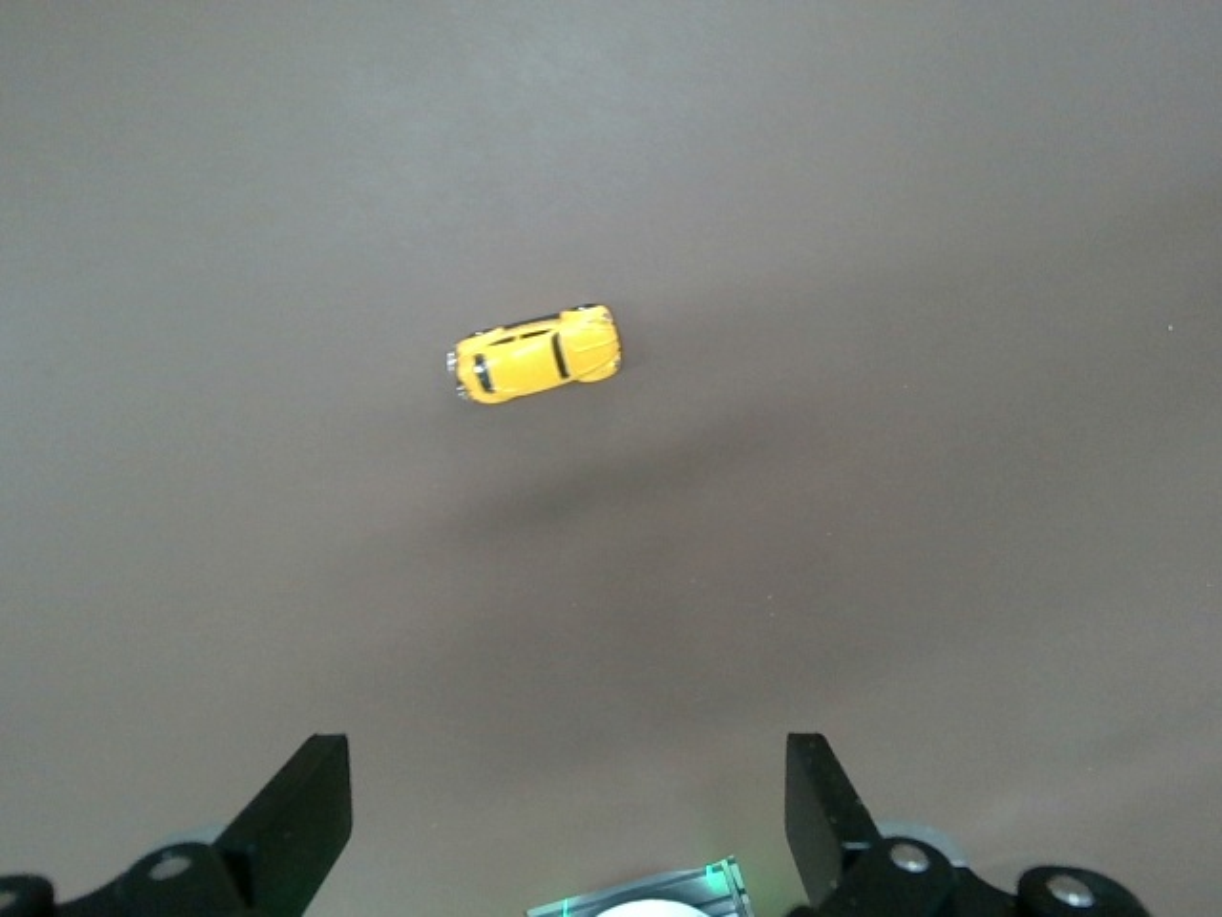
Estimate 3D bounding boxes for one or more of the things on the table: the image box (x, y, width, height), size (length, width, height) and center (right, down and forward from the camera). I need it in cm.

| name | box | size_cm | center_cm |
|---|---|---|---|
| yellow toy car | [447, 304, 174, 99] | [10.8, 4.6, 3.3] | [-4.9, -6.7, 47.9] |

